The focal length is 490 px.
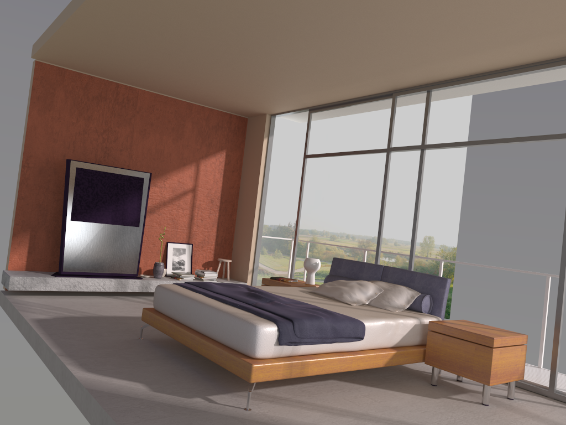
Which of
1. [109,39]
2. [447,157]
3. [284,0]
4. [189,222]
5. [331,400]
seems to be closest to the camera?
[331,400]

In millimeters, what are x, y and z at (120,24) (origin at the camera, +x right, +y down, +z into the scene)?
(-1681, -1950, 5080)

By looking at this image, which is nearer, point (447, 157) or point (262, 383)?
point (262, 383)

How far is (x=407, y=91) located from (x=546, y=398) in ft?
12.1

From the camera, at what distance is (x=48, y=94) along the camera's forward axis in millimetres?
6807

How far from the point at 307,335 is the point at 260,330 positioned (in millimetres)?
398

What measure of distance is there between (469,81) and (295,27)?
6.92 feet

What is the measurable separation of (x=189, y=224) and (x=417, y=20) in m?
5.16

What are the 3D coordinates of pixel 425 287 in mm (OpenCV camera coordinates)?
(1476, 774, 5065)

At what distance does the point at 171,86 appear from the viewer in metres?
7.31

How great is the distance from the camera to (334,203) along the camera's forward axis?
82.5ft

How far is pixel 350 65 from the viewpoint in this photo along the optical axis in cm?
552

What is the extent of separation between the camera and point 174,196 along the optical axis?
8.01m

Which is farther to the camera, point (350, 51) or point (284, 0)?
point (350, 51)

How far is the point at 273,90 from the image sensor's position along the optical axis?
689cm

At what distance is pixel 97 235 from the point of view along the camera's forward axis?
684cm

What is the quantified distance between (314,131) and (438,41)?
20868 mm

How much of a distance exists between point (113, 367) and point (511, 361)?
328 centimetres

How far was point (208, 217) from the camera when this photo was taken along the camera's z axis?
331 inches

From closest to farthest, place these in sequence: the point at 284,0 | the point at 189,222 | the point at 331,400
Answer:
the point at 331,400, the point at 284,0, the point at 189,222

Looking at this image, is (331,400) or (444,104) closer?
(331,400)

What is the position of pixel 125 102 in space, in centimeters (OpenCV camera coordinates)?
(-239, -168, 746)

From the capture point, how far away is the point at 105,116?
7.29m
